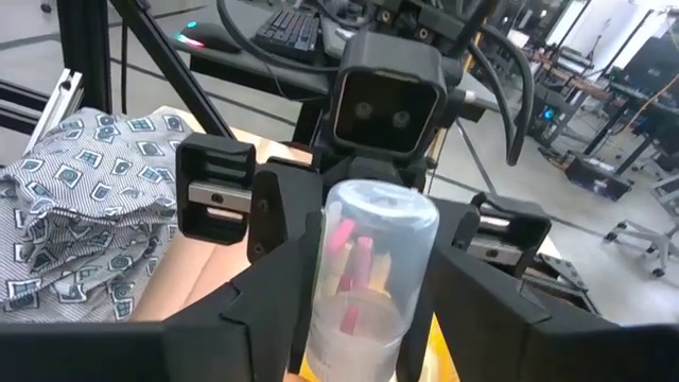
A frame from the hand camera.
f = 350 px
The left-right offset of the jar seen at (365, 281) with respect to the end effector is 0.3 centimetres to the left.
